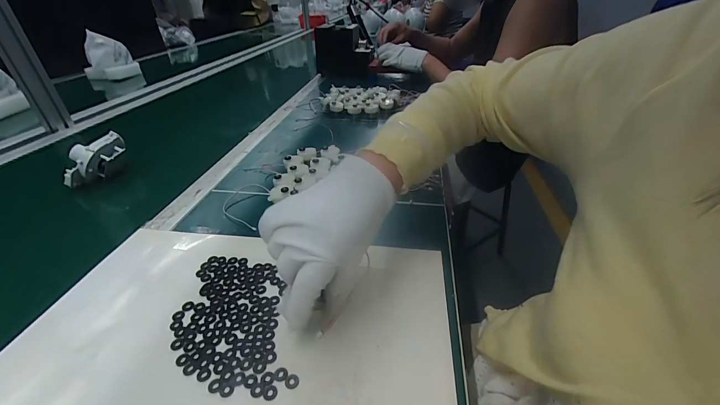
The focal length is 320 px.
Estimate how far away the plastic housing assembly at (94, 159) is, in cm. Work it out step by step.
Edges: (63, 173), (126, 149)
True size ~ 10.8 cm
Apparent size = sqrt((126 - 63)**2 + (173 - 149)**2) = 67 px
Distance from the camera = focal length * true size / apparent size = 320 * 10.8 / 67 = 51.6 cm
